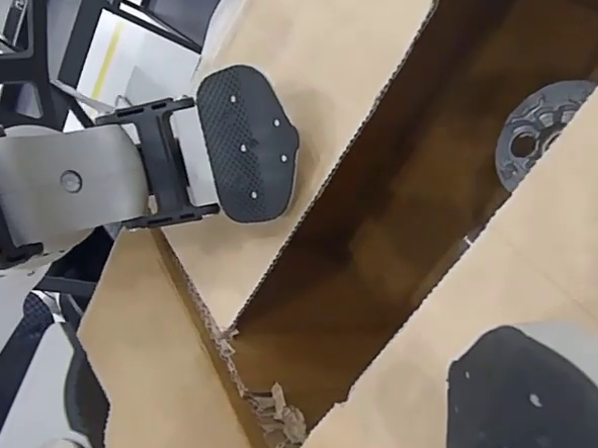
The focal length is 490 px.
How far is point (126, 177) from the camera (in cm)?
19.9
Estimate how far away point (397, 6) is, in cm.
16.1
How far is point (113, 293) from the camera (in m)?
0.294
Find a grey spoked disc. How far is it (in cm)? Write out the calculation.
Location: (533, 135)
Edge pixels: (496, 171), (569, 80)
Span in pixels = √((569 − 496)² + (171 − 80)²) = 117 px
True span ≈ 5.4 cm
Distance = focal length × true span / span in pixels = 490 × 5.4 / 117 = 22.6 cm
